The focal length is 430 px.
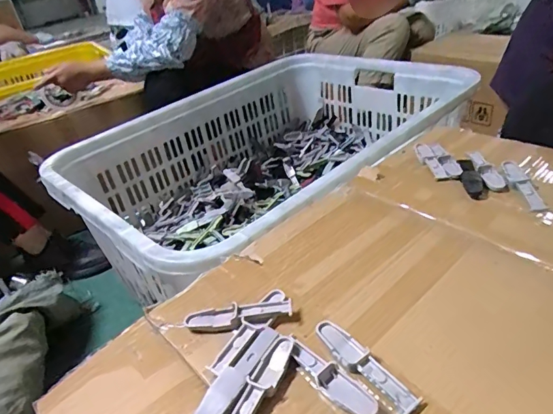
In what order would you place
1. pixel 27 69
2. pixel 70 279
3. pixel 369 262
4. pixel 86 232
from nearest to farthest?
pixel 369 262, pixel 70 279, pixel 86 232, pixel 27 69

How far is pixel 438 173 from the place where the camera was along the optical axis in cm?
58.3

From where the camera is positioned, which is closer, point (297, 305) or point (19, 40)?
point (297, 305)

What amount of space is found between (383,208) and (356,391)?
10.47 inches

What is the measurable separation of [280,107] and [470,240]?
0.87 m

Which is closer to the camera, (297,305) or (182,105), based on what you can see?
(297,305)

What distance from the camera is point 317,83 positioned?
1.24m

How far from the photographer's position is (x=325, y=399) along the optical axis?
13.23 inches

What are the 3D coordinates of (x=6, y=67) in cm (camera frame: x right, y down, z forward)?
(-106.9, -55.4, 169.7)

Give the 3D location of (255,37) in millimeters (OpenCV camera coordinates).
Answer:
(-65, -532, 1343)

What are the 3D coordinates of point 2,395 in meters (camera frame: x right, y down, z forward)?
(-0.457, 0.314, 0.715)

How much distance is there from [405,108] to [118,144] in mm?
701

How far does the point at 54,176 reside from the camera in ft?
2.63

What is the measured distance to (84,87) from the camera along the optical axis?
122.4 centimetres

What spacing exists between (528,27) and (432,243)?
0.99m

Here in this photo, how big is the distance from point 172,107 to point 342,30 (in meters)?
0.85

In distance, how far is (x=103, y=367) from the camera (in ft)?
1.31

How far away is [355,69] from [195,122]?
1.502 ft

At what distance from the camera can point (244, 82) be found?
1.15 m

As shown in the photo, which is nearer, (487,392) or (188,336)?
(487,392)

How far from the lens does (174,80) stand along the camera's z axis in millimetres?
1269

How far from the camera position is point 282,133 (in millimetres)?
1284

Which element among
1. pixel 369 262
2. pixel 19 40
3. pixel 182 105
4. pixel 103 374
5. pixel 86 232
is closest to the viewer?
pixel 103 374
